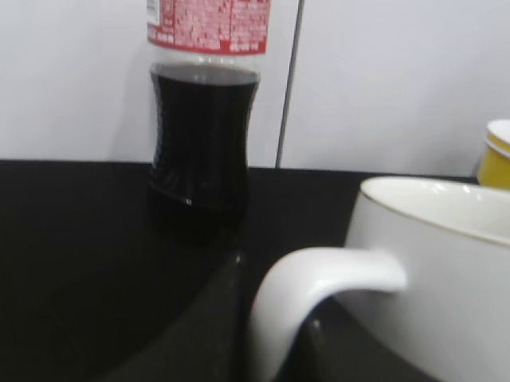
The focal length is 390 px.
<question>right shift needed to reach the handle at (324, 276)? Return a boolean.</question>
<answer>True</answer>
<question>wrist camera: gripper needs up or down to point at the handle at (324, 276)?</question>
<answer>Up</answer>
